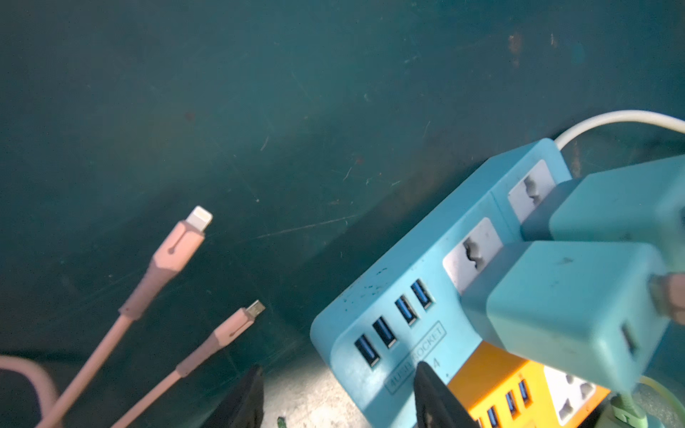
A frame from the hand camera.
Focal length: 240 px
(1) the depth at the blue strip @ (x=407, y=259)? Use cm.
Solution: 10.5 cm
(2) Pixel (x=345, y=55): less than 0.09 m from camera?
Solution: No
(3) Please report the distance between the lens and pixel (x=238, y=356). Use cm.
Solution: 10.3 cm
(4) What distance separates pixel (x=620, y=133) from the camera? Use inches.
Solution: 7.6 in
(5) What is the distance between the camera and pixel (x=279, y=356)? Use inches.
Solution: 4.2 in
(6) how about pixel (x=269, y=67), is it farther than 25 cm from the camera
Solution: No
